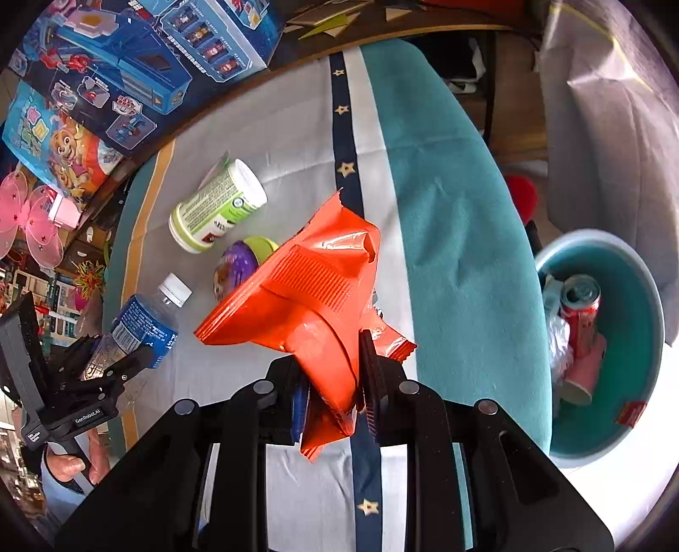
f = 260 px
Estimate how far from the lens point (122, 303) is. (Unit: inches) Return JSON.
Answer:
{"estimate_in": 12.0}
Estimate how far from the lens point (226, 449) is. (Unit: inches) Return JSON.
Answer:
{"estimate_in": 2.0}
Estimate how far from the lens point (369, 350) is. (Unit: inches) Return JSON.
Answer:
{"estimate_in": 3.9}
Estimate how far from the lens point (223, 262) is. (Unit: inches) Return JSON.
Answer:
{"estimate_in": 7.8}
